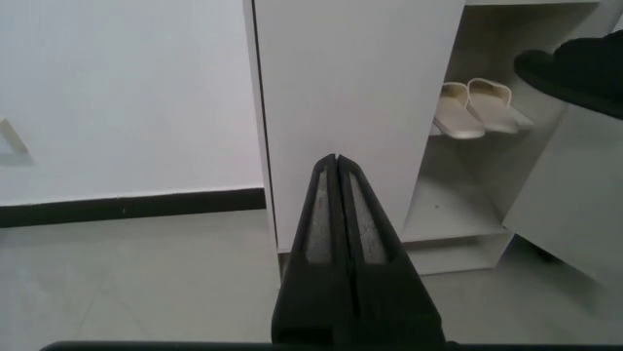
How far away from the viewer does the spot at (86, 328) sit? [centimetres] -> 60.8 cm
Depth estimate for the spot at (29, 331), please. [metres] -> 0.605 m
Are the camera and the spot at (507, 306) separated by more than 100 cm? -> nope
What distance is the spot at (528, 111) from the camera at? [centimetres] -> 54.9 cm
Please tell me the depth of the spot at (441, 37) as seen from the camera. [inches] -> 14.2 in
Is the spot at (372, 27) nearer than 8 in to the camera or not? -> nope
